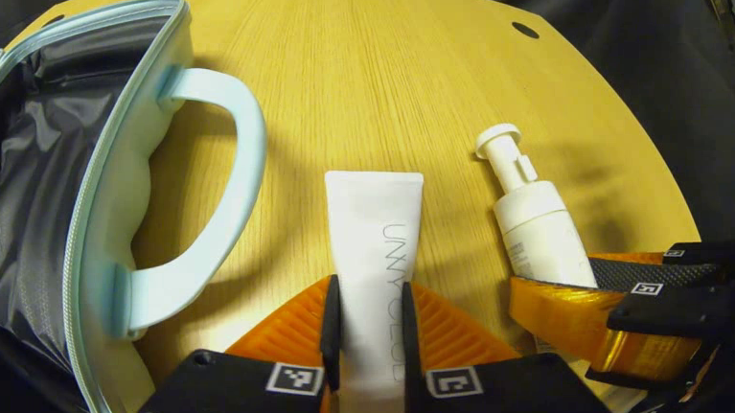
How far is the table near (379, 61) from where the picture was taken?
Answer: That's 25.4 cm.
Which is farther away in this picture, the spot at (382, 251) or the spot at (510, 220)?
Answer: It's the spot at (510, 220).
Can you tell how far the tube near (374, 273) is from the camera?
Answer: It's 14.3 cm away.
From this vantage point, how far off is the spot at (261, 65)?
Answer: Its depth is about 22.4 cm.
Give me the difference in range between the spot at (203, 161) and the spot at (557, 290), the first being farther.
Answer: 4.7 cm farther.
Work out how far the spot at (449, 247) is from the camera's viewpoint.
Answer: Roughly 17.8 cm from the viewpoint.
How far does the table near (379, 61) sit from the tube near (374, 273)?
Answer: Estimated: 21.8 cm.
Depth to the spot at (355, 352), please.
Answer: Estimated at 12.3 cm.
